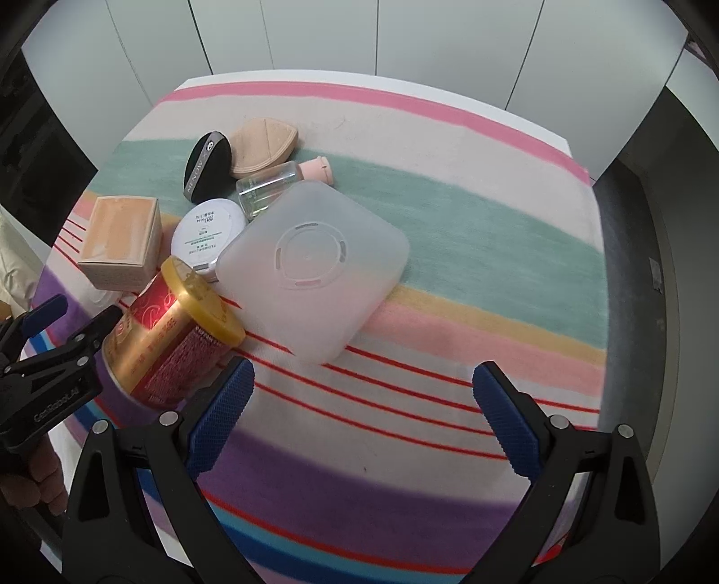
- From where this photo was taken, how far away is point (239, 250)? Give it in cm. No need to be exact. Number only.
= 14
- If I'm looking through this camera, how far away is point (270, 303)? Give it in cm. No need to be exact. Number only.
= 13
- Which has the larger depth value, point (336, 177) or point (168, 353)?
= point (336, 177)
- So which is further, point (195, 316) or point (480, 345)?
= point (480, 345)
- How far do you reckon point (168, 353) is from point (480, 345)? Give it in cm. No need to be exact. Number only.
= 16
